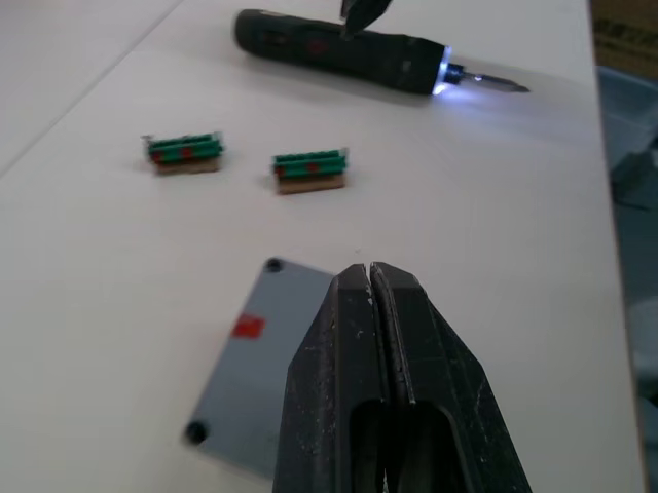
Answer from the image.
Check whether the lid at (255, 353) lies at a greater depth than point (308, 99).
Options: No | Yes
No
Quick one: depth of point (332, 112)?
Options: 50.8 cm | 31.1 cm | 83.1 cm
31.1 cm
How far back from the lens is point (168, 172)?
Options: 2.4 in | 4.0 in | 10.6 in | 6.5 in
10.6 in
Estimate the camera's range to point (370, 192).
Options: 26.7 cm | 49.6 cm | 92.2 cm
26.7 cm
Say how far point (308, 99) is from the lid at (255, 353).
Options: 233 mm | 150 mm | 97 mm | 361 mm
233 mm
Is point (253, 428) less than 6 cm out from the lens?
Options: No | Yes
No
